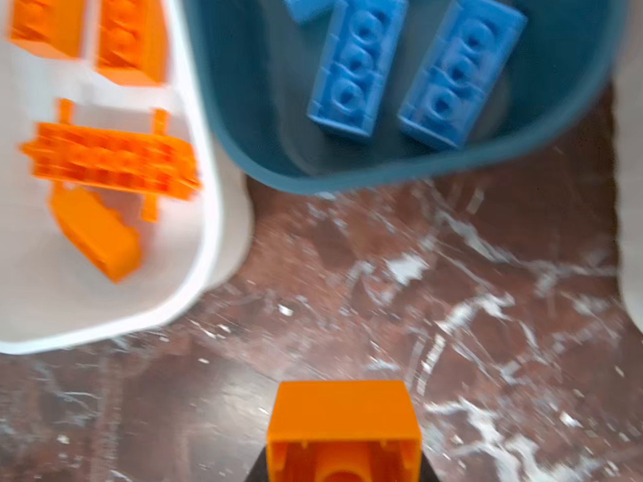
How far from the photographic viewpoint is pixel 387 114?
0.197 metres

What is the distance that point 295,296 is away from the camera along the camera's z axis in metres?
0.211

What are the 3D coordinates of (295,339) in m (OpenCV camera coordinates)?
(-0.016, 0.058, 0.211)

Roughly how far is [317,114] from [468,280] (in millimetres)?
119

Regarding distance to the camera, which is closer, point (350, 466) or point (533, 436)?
point (350, 466)

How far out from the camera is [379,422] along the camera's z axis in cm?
7.2

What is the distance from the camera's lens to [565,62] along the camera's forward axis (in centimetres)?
13.8

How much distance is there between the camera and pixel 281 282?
0.213m

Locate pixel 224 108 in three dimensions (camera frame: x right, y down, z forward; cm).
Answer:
(-4.2, -5.3, 15.6)

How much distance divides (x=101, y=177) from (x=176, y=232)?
0.166ft

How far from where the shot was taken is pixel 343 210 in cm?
20.5

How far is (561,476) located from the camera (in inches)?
6.99

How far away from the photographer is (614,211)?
0.176 metres

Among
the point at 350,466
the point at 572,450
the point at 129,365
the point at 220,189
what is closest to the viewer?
the point at 350,466

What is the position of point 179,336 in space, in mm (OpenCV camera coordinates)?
(-93, 60, 227)

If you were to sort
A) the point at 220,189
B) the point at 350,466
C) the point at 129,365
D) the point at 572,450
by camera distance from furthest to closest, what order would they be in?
the point at 129,365 → the point at 572,450 → the point at 220,189 → the point at 350,466

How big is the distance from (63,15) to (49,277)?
150mm

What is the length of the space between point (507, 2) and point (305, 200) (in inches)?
5.68

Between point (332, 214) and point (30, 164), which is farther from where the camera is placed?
point (30, 164)

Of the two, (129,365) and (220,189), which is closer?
(220,189)

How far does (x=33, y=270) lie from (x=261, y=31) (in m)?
0.195

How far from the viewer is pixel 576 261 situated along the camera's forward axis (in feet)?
0.586

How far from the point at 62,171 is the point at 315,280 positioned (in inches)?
6.49
